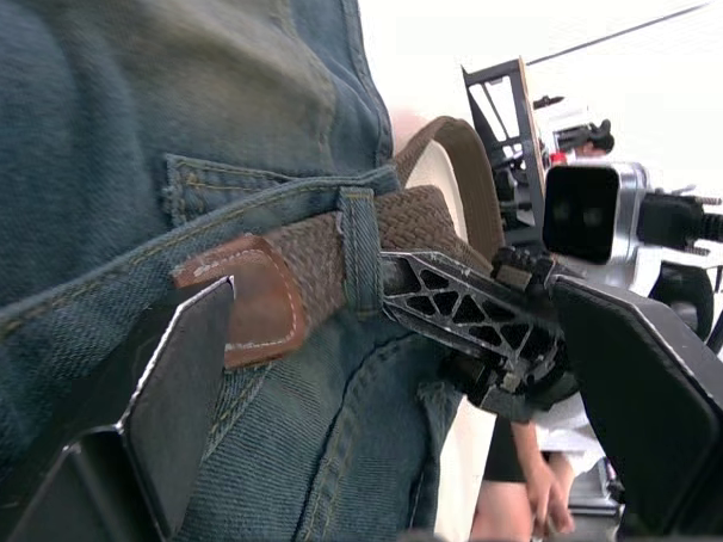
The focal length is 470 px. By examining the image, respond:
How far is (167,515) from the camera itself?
0.218ft

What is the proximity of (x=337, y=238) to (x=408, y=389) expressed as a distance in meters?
0.079

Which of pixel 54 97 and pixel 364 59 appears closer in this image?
pixel 54 97

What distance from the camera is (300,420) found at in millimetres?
137

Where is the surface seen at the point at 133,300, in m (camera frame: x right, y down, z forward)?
(-0.045, 0.006, 0.091)

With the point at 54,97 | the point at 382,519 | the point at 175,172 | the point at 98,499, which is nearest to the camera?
the point at 98,499

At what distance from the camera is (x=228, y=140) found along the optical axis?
129 mm

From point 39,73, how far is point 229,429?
0.270 ft

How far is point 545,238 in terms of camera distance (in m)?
0.210

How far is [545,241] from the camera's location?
21.0cm

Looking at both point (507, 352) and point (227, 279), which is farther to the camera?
point (507, 352)

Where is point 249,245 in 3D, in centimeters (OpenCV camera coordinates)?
(-2.8, -0.6, 11.7)

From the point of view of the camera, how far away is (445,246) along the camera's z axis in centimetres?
18.2

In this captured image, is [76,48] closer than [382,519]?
Yes

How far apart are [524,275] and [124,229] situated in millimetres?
131

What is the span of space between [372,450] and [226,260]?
0.328 ft

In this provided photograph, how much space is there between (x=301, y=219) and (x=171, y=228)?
4.8 cm

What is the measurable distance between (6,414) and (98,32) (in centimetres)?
7.3

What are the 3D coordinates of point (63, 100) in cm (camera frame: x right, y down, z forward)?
(-5.5, -3.2, 8.5)

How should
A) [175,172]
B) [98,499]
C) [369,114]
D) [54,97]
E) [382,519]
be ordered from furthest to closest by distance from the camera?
[369,114] → [382,519] → [175,172] → [54,97] → [98,499]

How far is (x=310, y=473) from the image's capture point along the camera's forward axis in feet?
0.458

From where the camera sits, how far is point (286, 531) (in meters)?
0.125

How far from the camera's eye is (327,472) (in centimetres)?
14.7
